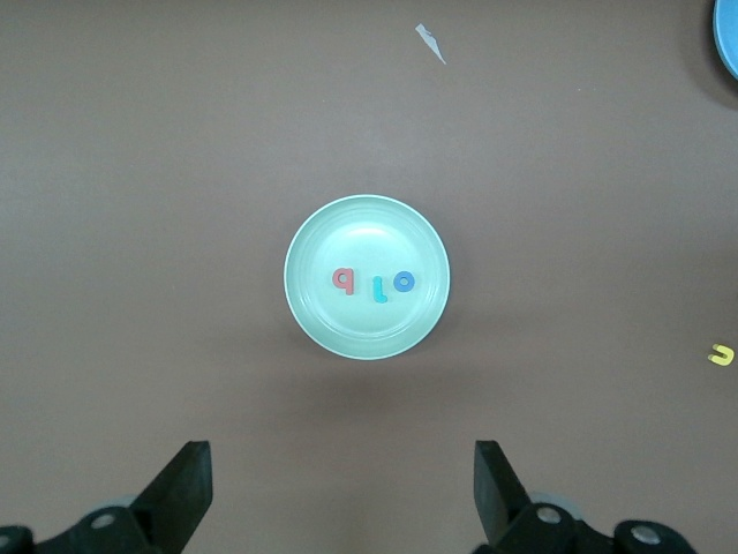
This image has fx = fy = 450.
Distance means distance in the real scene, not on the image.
**What is the direct line distance between point (87, 77) and point (128, 350)? A rough figure will do.**
About 34 centimetres.

**i need the depth for point (564, 344)
A rough figure will do.**
Estimated at 56 centimetres.

**I'm checking: point (87, 77) further than 100 centimetres from the camera?**
no

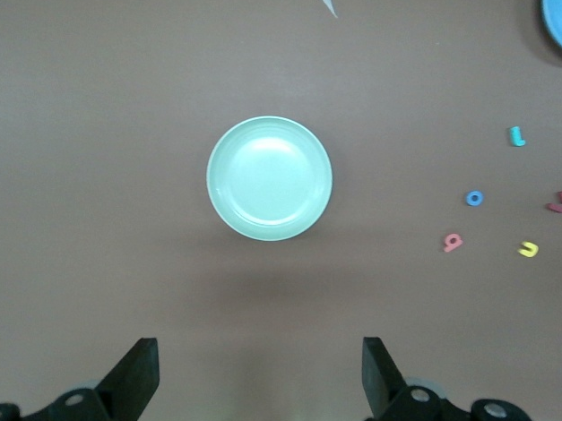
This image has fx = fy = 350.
**What is the direct line distance between point (214, 164) and point (373, 81)? A rough figure will do.**
About 28 centimetres.

**i need the depth for point (373, 81)
A rough figure will do.**
Estimated at 55 centimetres.

**I'm checking: point (89, 210) further than 40 centimetres from the camera?**
yes

